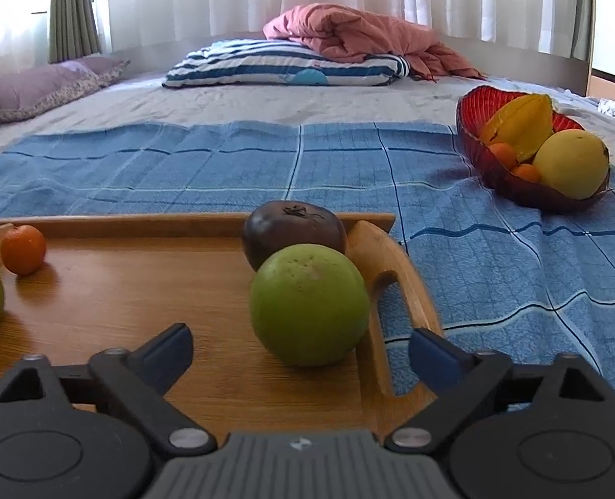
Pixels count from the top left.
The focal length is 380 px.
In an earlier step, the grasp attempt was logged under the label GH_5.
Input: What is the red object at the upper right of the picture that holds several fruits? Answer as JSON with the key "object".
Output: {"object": "bowl"}
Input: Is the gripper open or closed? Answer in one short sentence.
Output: The gripper is open.
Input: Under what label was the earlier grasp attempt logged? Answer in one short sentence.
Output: The grasp attempt was logged under the label GH_5.
Input: depth from camera for the small mandarin @ (22, 249)
Output: 23.6cm.
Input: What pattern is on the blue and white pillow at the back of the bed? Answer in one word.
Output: Stripes
